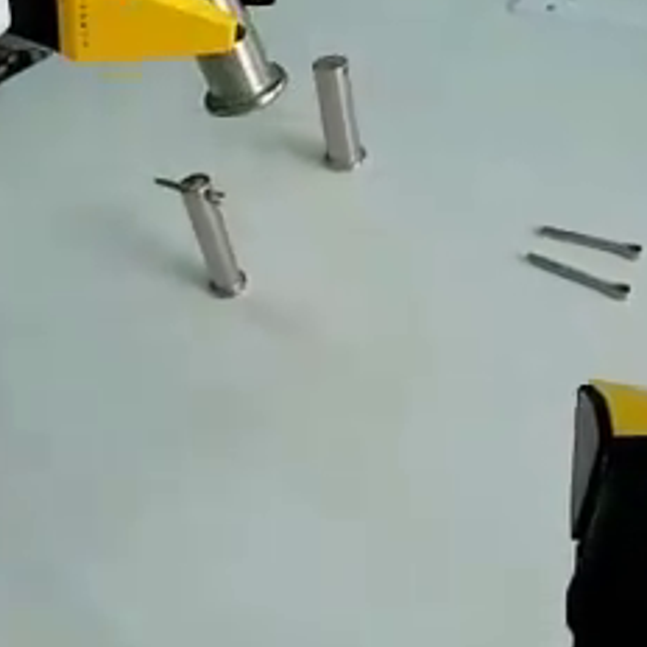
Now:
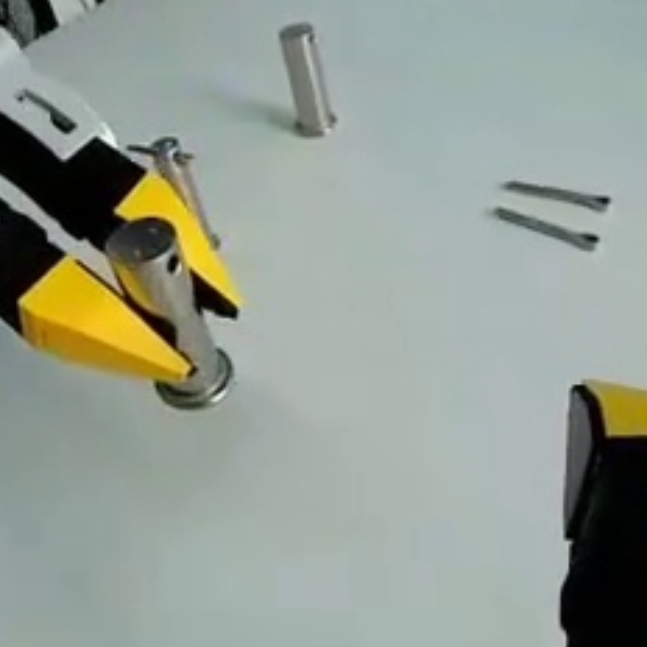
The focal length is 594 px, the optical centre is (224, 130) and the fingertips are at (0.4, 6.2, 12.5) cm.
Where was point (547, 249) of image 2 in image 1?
[578, 297]
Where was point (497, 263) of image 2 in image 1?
[528, 309]
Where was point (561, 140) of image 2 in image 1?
[585, 179]
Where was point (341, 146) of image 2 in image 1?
[371, 179]
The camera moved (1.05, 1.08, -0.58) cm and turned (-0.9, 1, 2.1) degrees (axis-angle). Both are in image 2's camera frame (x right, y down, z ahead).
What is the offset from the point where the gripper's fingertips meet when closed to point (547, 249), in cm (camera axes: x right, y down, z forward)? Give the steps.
Same point in image 1: (578, 297)
Lens distortion: too large to triangulate
Depth ≈ 22.5 cm
Right of the camera ≈ 13.9 cm
Down from the camera ≈ 5.1 cm
Offset = (right, down, depth) - fingertips = (13.9, 5.1, 22.5) - (0.4, 6.2, 12.5) = (13.5, -1.1, 10.0) cm
Between the fingers? no
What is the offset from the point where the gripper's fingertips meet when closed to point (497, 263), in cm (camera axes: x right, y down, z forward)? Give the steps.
Same point in image 1: (528, 309)
Lens distortion: too large to triangulate
Depth ≈ 22.8 cm
Right of the camera ≈ 11.6 cm
Down from the camera ≈ 5.6 cm
Offset = (right, down, depth) - fingertips = (11.6, 5.6, 22.8) - (0.4, 6.2, 12.5) = (11.2, -0.6, 10.3) cm
Between the fingers? no
